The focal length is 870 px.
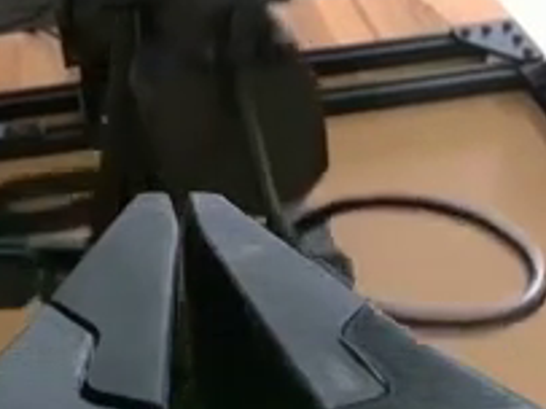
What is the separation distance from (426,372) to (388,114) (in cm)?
73.0

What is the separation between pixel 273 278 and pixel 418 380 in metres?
0.02

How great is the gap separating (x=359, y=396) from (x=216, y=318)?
2.6 cm

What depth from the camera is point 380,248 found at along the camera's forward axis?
2.250ft

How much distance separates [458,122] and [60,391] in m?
0.75

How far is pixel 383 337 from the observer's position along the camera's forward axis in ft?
0.24

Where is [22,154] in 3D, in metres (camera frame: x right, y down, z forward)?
(-0.214, -0.041, 0.729)

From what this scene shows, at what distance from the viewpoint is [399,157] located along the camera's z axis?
29.59 inches

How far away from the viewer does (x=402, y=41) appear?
32.81 inches

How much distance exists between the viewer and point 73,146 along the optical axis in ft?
2.42

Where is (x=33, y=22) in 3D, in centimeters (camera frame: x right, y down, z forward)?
(-55.4, -41.9, 195.2)

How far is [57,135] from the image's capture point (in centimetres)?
73.0

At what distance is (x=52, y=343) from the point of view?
68mm

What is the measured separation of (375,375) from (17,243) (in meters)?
0.29

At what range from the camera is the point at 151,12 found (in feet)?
0.99

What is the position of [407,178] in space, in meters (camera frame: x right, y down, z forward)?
(0.104, -0.023, 0.738)

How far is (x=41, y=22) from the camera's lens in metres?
1.95

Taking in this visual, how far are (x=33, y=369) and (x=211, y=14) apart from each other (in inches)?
9.70
